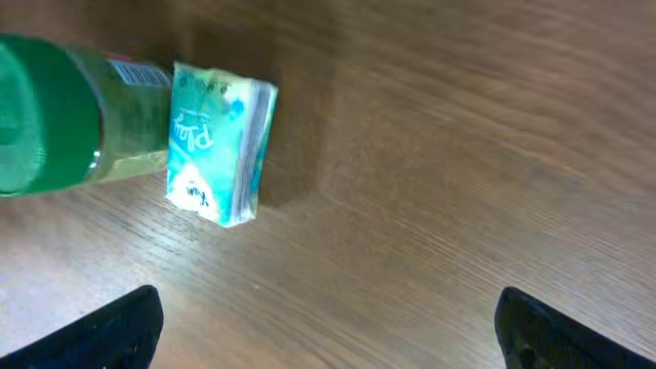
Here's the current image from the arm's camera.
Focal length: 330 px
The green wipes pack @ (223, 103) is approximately 1.9 in in width.
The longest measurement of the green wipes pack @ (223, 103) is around 2.8 in.
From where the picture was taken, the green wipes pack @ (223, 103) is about 6.2 in away.
